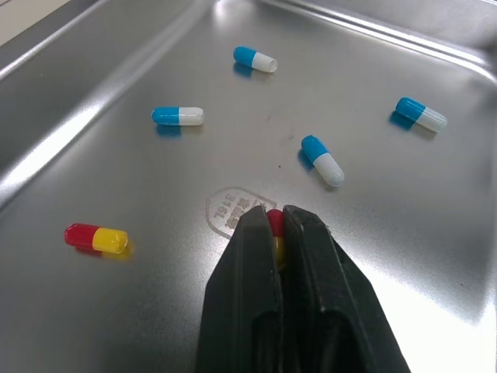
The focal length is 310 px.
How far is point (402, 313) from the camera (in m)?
0.091
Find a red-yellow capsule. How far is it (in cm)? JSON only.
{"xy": [81, 236], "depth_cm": 9.3}
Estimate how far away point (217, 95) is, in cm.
13.5
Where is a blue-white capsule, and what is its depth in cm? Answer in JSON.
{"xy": [245, 56], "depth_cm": 14.1}
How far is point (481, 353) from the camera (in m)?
0.086
